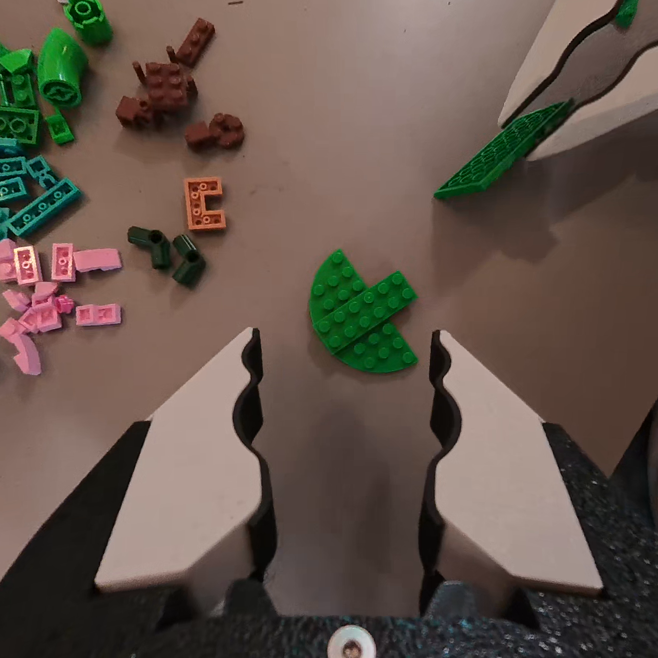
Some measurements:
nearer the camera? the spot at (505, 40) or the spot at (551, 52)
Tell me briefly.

The spot at (551, 52) is in front.

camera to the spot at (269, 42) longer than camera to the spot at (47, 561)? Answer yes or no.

Yes

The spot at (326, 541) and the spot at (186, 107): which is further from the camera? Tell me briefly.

The spot at (186, 107), by depth.

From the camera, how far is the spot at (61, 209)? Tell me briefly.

I'd estimate 193 mm.

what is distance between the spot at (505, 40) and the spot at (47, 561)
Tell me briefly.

approx 291 mm

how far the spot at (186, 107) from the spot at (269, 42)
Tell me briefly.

55 mm

